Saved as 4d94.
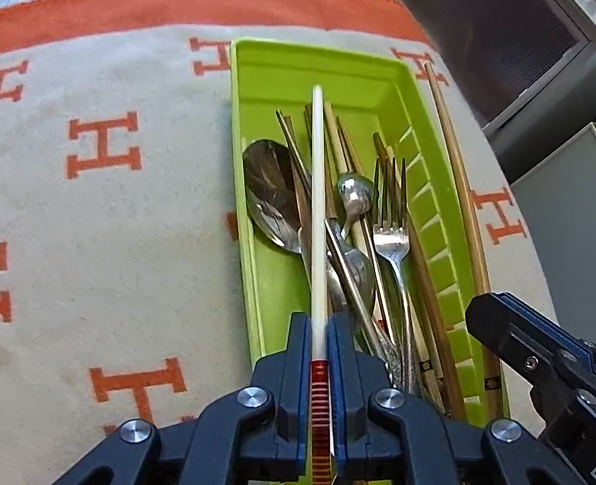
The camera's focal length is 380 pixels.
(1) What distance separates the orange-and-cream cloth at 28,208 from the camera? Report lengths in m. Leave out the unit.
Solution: 0.171
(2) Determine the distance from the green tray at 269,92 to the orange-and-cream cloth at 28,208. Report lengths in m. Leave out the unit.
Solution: 0.165
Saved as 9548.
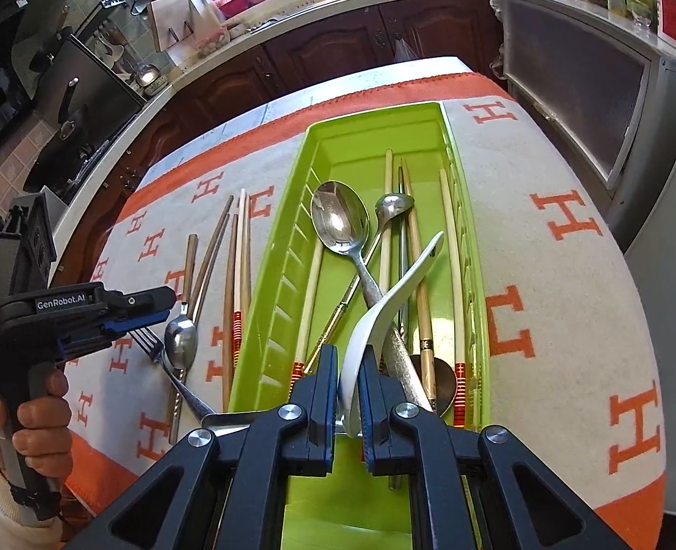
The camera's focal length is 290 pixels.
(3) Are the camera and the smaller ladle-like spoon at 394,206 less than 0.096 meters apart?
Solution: Nope
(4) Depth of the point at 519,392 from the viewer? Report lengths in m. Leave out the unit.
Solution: 0.123
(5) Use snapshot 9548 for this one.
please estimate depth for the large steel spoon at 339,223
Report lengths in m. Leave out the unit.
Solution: 0.199
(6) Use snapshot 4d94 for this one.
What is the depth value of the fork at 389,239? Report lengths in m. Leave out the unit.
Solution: 0.201
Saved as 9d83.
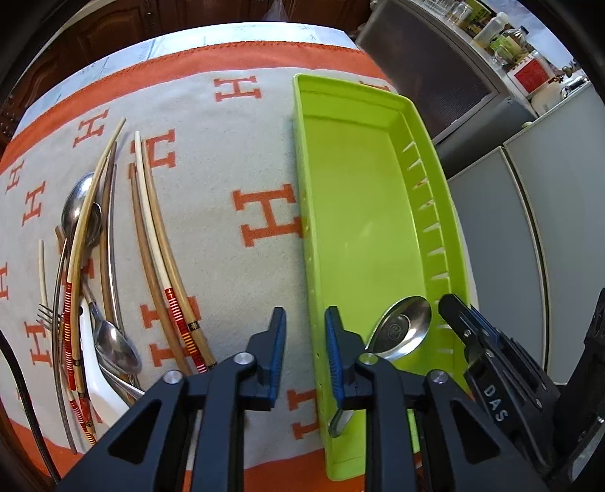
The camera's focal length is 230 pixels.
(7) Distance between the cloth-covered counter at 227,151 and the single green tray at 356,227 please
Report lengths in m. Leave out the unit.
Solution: 0.117
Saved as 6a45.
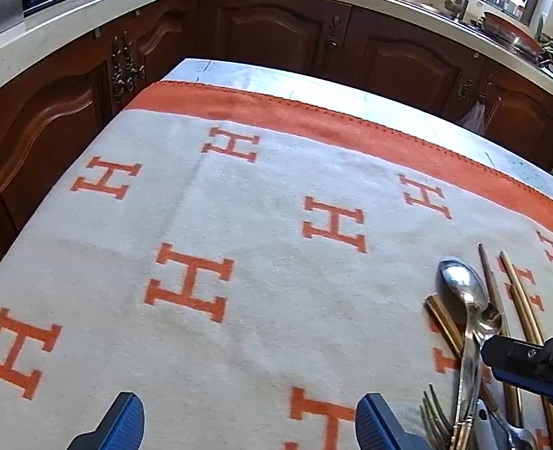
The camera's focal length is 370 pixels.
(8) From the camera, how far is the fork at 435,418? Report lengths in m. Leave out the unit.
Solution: 0.167
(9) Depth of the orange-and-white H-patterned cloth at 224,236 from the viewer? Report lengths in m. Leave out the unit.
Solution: 0.234
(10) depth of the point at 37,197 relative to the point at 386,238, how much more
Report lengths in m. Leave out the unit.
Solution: 0.118
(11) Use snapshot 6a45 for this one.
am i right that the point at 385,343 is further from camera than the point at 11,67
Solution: Nope
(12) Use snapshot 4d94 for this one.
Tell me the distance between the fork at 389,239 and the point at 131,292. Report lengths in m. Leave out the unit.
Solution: 0.139
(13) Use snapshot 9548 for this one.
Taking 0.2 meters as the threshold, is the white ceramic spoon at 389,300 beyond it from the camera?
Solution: Nope
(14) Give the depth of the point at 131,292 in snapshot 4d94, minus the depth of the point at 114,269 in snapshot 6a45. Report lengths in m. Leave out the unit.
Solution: -0.029
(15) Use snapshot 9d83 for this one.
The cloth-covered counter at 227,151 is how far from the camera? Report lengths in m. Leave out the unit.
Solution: 0.162
